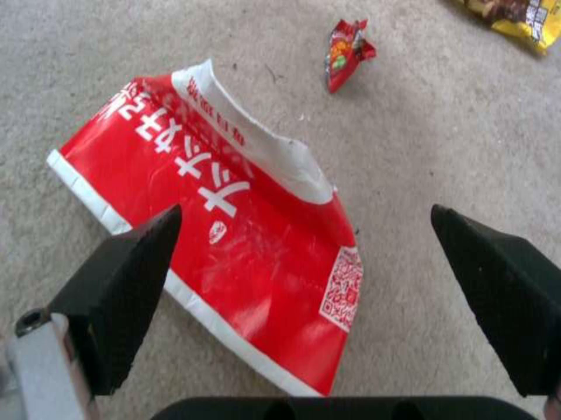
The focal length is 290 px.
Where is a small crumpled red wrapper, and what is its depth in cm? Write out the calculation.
Pixel: (345, 54)
Opposite edges: (326, 56), (376, 55)
Span in pixels = √((376 - 326)² + (56 - 55)²) = 50 px
True span ≈ 4.4 cm
Depth = focal length · true span / span in pixels = 290 · 4.4 / 50 = 25.5 cm
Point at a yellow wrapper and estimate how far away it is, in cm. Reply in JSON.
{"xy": [514, 21], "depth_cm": 37.1}
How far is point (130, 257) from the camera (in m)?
0.08
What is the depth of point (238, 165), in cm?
14.7
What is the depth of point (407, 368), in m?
0.17
